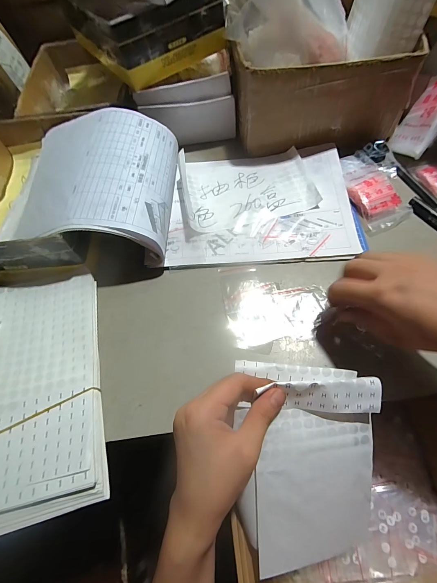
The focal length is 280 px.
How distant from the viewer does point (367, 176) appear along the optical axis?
15.82 inches

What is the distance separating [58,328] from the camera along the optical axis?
33.5cm

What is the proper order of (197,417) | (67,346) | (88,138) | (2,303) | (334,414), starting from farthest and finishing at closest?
(88,138) > (2,303) > (67,346) > (334,414) > (197,417)

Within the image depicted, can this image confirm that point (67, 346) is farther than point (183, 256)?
No

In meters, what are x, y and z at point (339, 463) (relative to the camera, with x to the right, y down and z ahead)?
(0.122, 0.173, 0.257)

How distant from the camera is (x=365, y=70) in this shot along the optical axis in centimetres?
37.5

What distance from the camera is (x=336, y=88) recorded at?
15.44 inches

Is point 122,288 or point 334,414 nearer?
point 334,414

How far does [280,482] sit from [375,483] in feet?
0.600

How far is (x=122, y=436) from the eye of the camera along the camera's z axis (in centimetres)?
28.2

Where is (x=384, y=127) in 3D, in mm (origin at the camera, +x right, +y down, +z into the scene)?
(269, -263, 443)

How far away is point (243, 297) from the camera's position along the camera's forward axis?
342 millimetres

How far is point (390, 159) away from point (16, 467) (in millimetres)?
623

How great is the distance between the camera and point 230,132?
50.8 cm

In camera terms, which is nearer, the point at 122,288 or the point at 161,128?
the point at 122,288

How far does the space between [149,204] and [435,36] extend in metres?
0.555

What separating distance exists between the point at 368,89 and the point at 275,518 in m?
0.549

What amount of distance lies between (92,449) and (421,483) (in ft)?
1.346

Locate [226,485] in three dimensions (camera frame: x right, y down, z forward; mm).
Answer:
(7, 149, 200)

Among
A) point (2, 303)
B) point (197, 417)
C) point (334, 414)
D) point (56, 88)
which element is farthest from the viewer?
point (56, 88)

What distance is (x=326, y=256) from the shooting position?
0.356 metres

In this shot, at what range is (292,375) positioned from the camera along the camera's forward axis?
0.265 metres

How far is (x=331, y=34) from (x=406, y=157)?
0.204 m
